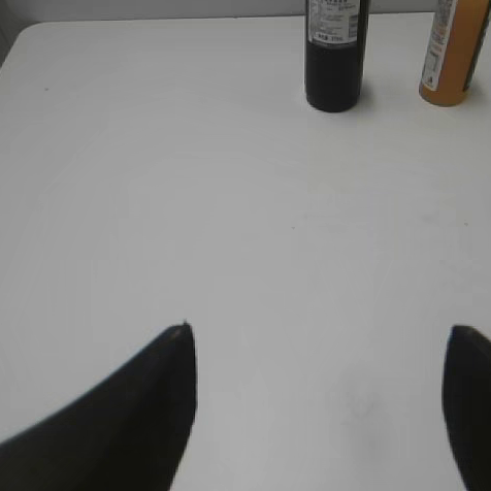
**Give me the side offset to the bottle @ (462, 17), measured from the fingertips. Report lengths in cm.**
13.1 cm to the right

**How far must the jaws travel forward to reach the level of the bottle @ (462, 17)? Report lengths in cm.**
39.1 cm

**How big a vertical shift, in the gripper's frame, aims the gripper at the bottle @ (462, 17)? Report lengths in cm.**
9.0 cm up

